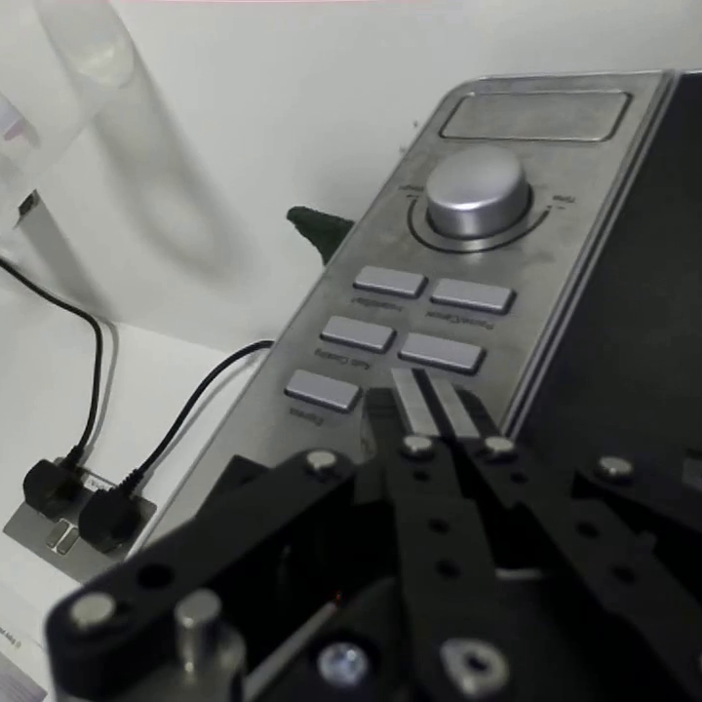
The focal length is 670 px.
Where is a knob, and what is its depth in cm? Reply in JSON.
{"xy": [477, 191], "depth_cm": 20.5}
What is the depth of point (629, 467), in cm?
11.7
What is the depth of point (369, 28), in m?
0.291
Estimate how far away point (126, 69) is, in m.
0.395
